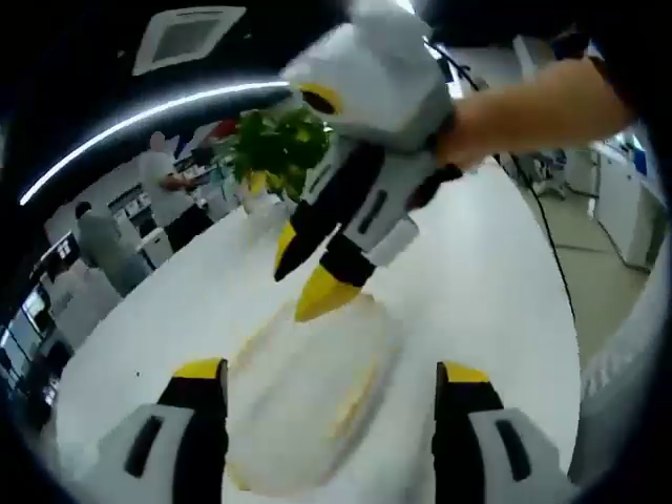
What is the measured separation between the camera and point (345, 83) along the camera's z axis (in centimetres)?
7.1

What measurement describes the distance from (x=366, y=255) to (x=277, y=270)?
0.293 feet

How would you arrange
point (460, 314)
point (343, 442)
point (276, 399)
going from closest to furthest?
point (343, 442) < point (276, 399) < point (460, 314)

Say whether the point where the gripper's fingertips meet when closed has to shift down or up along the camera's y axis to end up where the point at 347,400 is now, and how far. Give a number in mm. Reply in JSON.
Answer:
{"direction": "down", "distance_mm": 82}

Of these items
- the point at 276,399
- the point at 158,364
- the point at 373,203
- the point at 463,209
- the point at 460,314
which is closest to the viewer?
the point at 373,203

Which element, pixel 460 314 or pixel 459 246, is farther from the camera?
pixel 459 246

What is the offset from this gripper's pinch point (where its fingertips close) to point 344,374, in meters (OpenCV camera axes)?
(0.015, 0.066, 0.082)

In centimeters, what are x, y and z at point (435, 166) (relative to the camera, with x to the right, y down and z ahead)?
(5.5, -5.1, 10.3)

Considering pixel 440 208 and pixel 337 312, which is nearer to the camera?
pixel 337 312

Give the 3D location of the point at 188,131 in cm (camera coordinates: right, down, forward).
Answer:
(-363.3, -324.8, 398.8)

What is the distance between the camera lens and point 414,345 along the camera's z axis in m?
0.210

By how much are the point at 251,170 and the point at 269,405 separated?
474 mm

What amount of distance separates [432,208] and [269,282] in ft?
1.237

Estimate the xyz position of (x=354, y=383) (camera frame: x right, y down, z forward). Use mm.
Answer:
(21, 121, 194)

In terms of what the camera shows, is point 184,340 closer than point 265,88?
Yes

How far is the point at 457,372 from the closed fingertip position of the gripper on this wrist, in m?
0.075

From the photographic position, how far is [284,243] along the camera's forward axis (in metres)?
0.178

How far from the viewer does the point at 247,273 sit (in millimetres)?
444

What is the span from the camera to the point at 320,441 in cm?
14.9

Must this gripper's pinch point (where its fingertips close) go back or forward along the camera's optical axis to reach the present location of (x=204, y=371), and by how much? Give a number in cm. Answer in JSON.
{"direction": "back", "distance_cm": 4.4}

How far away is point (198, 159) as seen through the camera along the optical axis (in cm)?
333.3

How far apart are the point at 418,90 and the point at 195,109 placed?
225.46 inches

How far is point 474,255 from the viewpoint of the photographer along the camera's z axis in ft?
0.950

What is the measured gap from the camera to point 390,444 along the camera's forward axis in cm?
13.2

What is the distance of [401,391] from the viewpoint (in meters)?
0.174

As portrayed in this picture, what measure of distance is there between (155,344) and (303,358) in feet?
1.097

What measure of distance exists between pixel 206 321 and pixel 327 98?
0.388 meters
